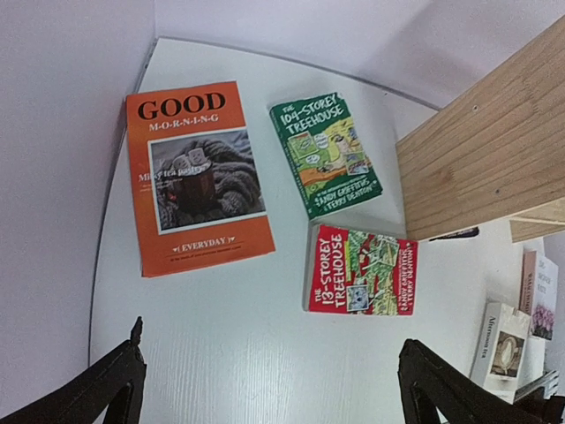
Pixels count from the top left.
is the orange book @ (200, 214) more right than the gripper fingers
a: Yes b: No
b
Looking down the gripper's axis, how far ahead of the tips is the orange book?
a: 28.2 centimetres b: 44.7 centimetres
a
